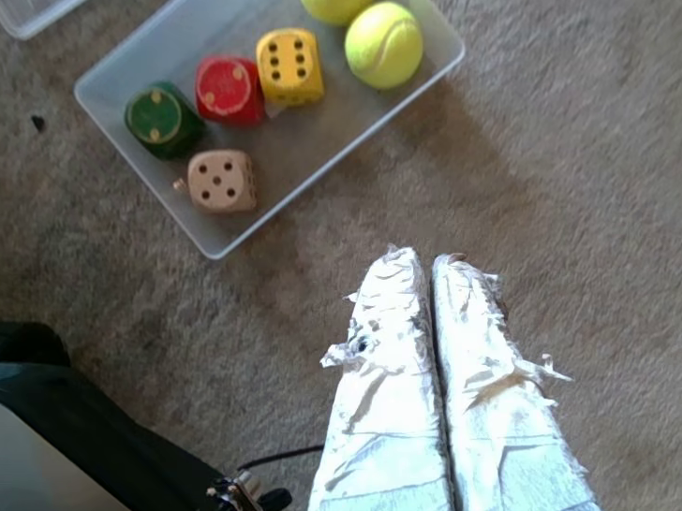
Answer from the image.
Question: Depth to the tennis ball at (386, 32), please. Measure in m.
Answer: 0.476 m.

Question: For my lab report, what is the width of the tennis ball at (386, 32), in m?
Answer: The tennis ball at (386, 32): about 0.064 m.

